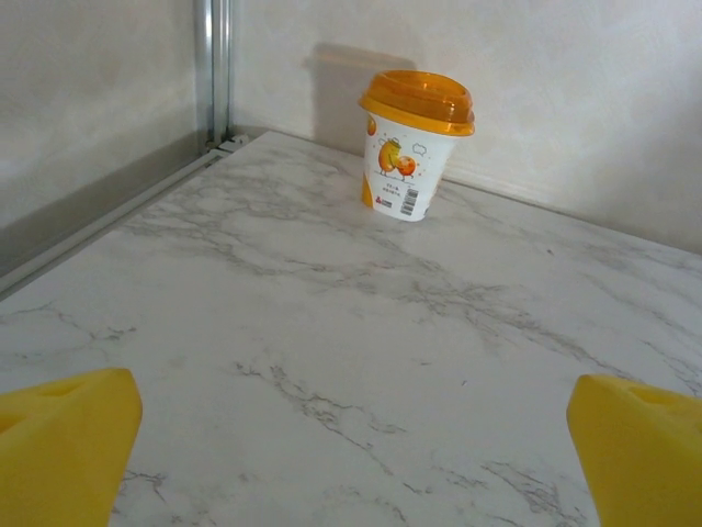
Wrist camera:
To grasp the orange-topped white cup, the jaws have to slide right.
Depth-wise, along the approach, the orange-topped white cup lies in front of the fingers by 277 mm.
